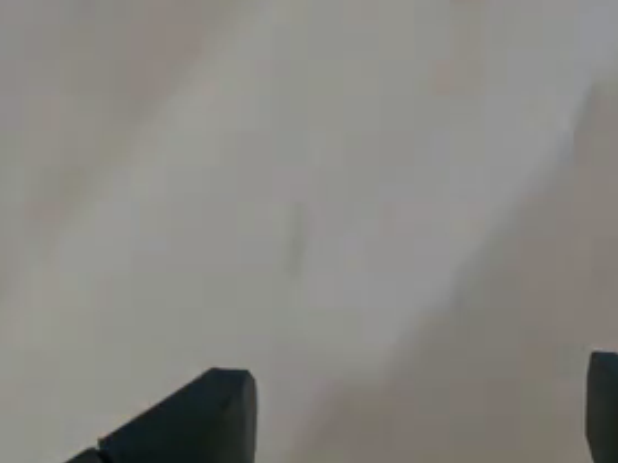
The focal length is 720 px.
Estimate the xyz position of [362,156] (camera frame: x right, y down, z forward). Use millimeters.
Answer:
(15, -21, 201)

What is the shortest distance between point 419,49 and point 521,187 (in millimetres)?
48

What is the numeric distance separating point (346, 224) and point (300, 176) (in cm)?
1.9

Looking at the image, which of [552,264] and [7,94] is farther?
[7,94]

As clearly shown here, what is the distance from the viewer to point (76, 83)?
0.222 metres

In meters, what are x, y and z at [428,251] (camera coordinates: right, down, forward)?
(0.033, 0.006, 0.193)

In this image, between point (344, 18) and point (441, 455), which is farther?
point (344, 18)

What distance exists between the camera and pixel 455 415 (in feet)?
0.607

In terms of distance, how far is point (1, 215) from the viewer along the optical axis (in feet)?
0.726

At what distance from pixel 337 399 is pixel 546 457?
56 millimetres

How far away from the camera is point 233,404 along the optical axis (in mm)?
90

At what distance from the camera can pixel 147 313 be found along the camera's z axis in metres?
0.207

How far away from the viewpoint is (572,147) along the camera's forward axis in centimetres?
18.9

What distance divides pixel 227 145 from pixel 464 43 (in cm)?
7.3

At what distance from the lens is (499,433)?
0.598 ft

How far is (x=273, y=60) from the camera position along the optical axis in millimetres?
210

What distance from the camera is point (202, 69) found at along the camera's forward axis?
215 millimetres

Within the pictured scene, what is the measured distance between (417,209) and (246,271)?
0.166ft

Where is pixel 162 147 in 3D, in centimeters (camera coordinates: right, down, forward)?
(-4.2, -2.4, 21.3)
